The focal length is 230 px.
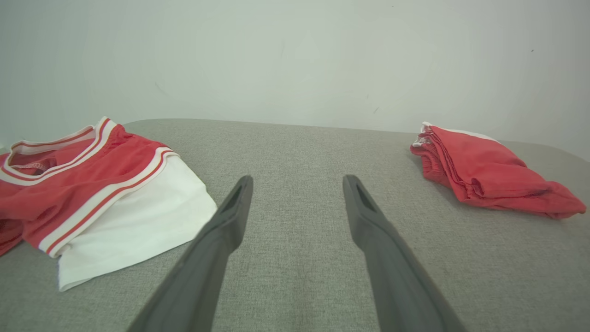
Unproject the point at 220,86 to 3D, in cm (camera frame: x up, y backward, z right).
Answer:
(24.8, -60.6, -20.7)

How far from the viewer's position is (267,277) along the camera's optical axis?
192 mm

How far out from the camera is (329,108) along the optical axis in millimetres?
643

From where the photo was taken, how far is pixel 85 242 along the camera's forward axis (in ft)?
0.641

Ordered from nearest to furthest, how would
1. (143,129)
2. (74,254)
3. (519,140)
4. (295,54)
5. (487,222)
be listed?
(74,254) → (487,222) → (143,129) → (295,54) → (519,140)

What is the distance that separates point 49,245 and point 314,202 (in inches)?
10.00

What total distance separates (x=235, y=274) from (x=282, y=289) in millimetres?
43

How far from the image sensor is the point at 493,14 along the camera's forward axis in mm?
525

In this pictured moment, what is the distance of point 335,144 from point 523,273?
288 mm

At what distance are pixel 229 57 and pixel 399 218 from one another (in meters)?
0.558

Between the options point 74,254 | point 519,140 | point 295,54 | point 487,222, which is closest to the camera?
point 74,254

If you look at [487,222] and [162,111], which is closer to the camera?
[487,222]

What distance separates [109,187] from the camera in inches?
8.31

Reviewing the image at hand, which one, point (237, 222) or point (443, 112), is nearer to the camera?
point (237, 222)

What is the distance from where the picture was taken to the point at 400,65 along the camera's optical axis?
0.587 m

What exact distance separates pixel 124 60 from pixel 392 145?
695 millimetres

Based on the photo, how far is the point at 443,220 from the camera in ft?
0.840

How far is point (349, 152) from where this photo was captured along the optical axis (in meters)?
0.369

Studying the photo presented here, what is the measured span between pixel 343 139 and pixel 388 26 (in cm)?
35.3

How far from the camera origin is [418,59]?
22.81 inches

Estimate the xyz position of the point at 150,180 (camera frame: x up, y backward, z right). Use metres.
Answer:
(-0.004, -0.256, -0.169)

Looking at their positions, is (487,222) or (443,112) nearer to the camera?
(487,222)

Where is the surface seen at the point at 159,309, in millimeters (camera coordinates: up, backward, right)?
(-32, -53, -33)
